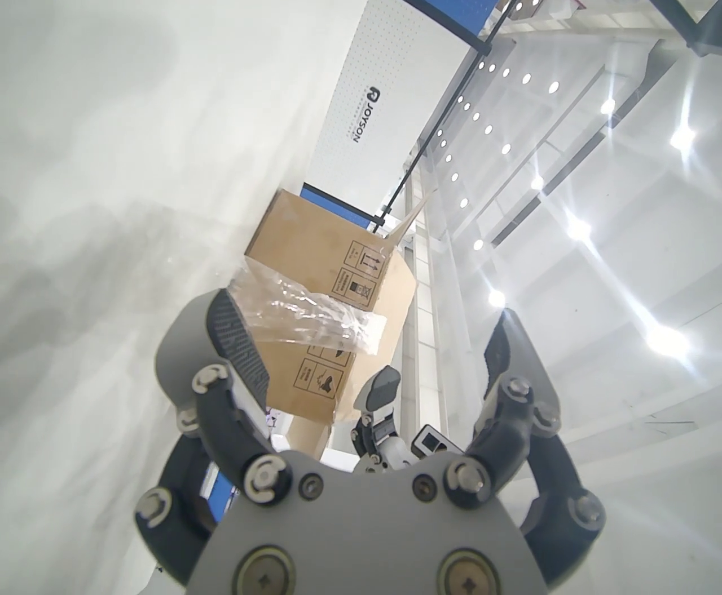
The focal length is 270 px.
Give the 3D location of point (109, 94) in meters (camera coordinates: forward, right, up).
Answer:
(0.077, -0.082, 0.064)

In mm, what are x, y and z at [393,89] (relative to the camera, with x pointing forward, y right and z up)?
(1866, 182, 1483)

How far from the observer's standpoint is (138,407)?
0.596 ft

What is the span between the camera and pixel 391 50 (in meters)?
1.710

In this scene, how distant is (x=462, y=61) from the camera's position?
5.628 feet

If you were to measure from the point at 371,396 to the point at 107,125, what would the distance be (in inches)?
9.34

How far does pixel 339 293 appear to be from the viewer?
328mm

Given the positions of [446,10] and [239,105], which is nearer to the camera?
[239,105]

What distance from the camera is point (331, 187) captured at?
2407 millimetres

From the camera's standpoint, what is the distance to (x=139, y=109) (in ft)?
0.292

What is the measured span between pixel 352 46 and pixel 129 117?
2.316 m

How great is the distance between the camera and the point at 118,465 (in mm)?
182

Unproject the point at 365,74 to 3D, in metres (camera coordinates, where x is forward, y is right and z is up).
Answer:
(1.820, -0.022, 1.557)

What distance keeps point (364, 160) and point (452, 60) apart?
0.896 metres

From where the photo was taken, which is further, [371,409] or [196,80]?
[371,409]

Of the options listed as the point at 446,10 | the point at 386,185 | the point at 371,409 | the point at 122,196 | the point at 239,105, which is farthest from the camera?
the point at 386,185

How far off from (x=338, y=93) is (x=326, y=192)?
769mm

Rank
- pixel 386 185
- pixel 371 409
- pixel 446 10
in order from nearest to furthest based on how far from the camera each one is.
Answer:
1. pixel 371 409
2. pixel 446 10
3. pixel 386 185

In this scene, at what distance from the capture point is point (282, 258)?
32.1cm

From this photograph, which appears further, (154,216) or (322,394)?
(322,394)

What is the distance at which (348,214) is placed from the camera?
8.403 feet

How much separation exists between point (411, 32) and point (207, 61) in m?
2.234

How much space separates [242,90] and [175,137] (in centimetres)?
6.3
